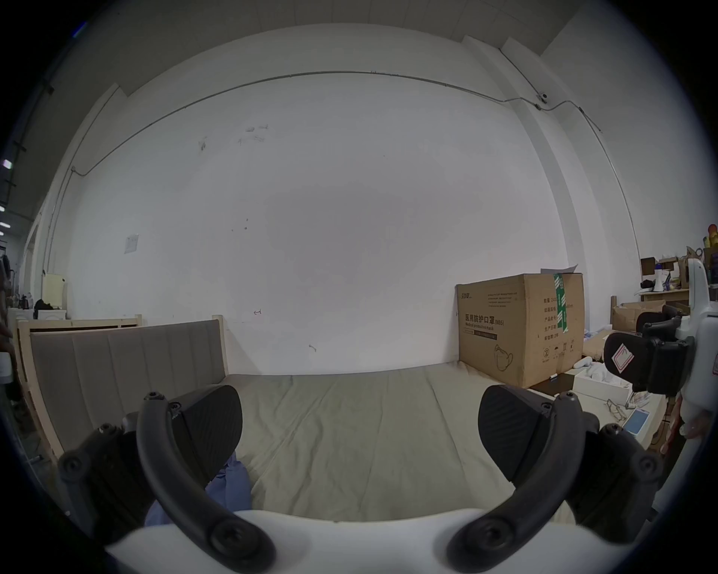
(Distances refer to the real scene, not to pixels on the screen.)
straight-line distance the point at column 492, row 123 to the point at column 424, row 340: 226.8 centimetres
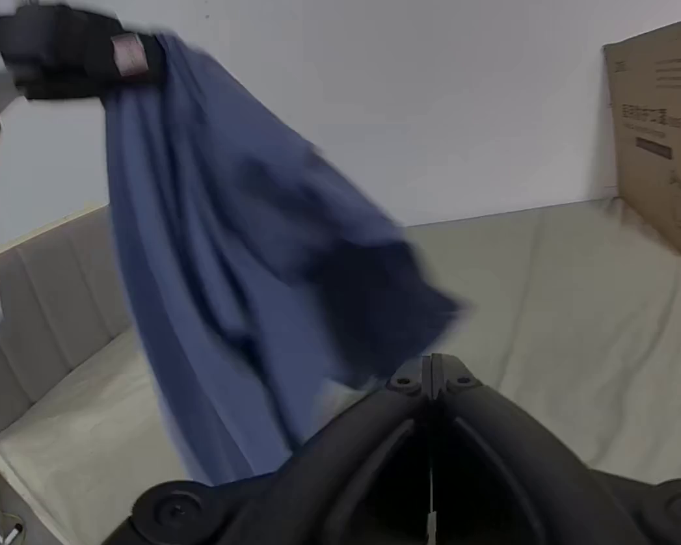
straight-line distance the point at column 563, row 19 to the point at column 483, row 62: 29.6 centimetres
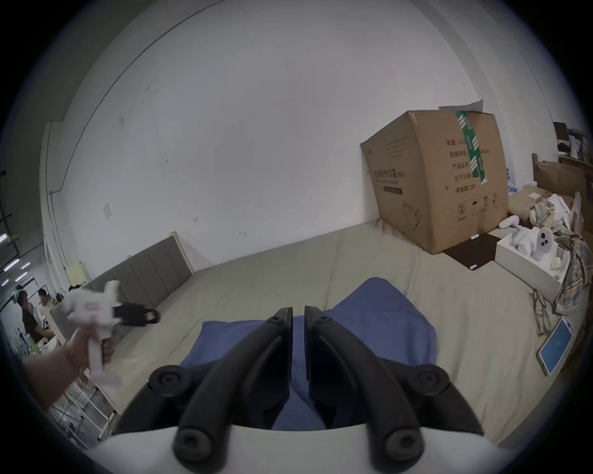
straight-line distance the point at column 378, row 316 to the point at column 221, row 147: 124.2 centimetres
